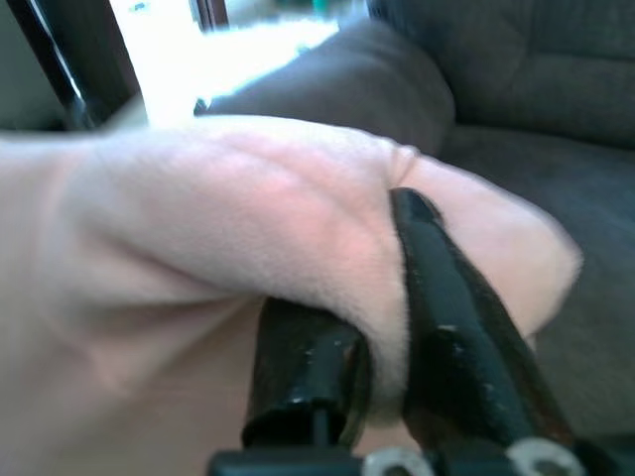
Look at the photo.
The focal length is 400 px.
Need depth of the spot at [514, 237] from the camera. Measure in centimetres.
9.5 centimeters

Depth estimate for the spot at [478, 241], please. Measure in centimetres.
9.4 centimeters

distance from camera to the spot at [130, 351] (centimetres)?
7.8 centimeters

Camera-to-spot at [397, 362] range (centimetres)?
5.7 centimeters

Need depth of the spot at [192, 342] from the camera. Measure in centimetres.
7.2 centimeters

Need depth of the spot at [503, 211] from the camera. Measure in centimetres.
10.2 centimeters

From where this photo was taken, how far away is the spot at [188, 345] (centimetres)?
7.3 centimeters

